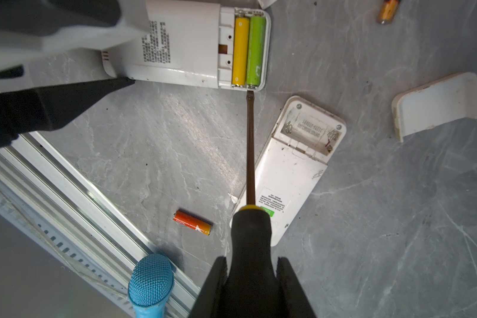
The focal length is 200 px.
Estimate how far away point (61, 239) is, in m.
0.257
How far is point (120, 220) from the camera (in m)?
0.238
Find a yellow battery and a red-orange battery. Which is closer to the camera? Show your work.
Yellow battery: at (241, 22), depth ≈ 14.3 cm
Red-orange battery: at (182, 217), depth ≈ 21.8 cm
Compare the depths: 14.3 < 21.8
Closer to the camera: yellow battery
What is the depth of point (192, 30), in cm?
14.4
